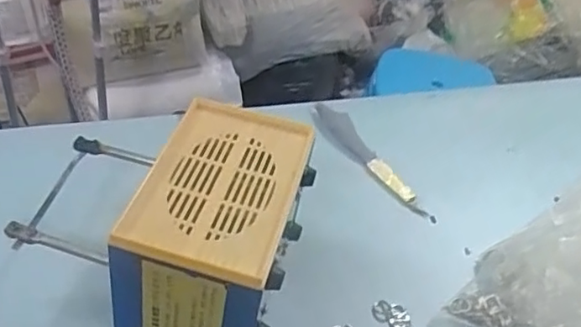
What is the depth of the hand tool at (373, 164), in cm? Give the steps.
Edges: (314, 107), (436, 221)
Actual span parallel to the image plane ≈ 18.7 cm
Span in pixels = √((436 − 314)² + (221 − 107)²) = 167 px
Focal length ≈ 590 px
Distance = focal length × actual span ÷ span in pixels = 590 × 18.7 ÷ 167 = 66.1 cm
